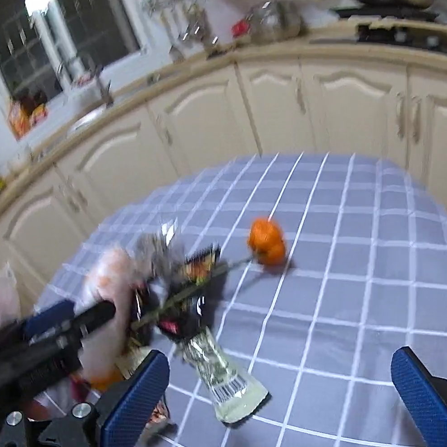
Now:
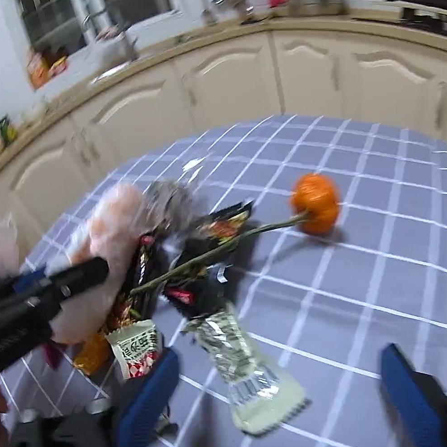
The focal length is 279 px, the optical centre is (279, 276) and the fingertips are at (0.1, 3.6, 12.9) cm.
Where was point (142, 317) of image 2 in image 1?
[142, 345]
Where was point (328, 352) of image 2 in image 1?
[285, 358]
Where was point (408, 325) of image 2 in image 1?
[349, 331]
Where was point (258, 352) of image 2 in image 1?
[231, 363]
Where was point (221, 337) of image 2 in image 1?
[202, 354]
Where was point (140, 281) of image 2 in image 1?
[138, 318]
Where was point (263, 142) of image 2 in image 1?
[227, 188]
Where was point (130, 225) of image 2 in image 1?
[128, 280]
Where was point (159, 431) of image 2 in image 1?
[160, 431]
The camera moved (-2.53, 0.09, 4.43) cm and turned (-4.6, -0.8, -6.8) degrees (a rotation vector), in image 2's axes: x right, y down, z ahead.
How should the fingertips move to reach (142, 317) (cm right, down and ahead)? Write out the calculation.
Same point in image 1: (142, 345)
Lens distortion: too large to triangulate
Depth ≈ 15.9 cm
Right of the camera ≈ -8.7 cm
Down from the camera ≈ 2.6 cm
From the fingertips = (right, down, depth) − fingertips = (-8.7, 2.6, 15.9) − (0.1, 3.6, 12.9) = (-8.8, -1.0, 3.0) cm
Between the fingers? no
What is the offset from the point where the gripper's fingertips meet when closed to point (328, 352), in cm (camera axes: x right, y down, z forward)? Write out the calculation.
Same point in image 1: (285, 358)
Lens distortion: small
Without the rotation = (285, 358) rotated by (4.6, 0.8, 6.8) degrees = (280, 335)
Shift in x = 280 − 328 = -48 px
Pixels from centre = 280 − 279 = 1 px
Depth = (focal length × move right − pixels from centre × move ahead) ÷ shift = (279 × (-2.53) − 1 × 4.43) ÷ (-48) = (-705.87 − 4.43) ÷ (-48) = -710.3 ÷ (-48) = 14.8 cm
Right of the camera ≈ 2.7 cm
Down from the camera ≈ 4.2 cm
From the fingertips = (right, down, depth) − fingertips = (2.7, 4.2, 14.8) − (0.1, 3.6, 12.9) = (2.6, 0.6, 1.9) cm
Between the fingers? no
